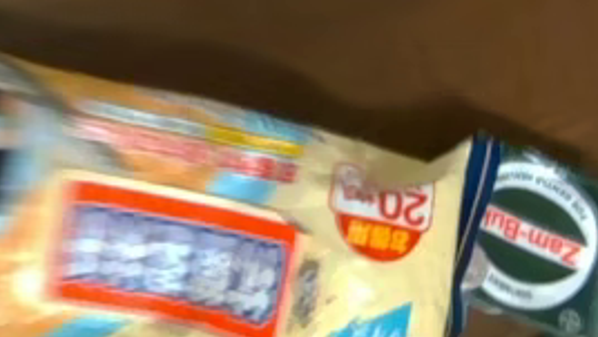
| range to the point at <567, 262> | 11.4 in |
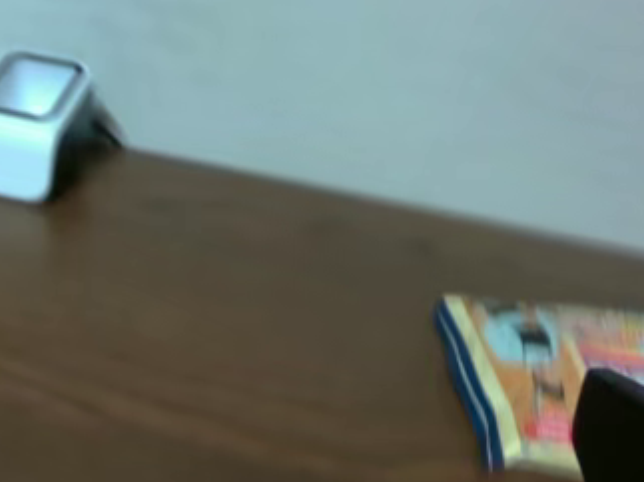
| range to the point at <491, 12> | 21.8 in |
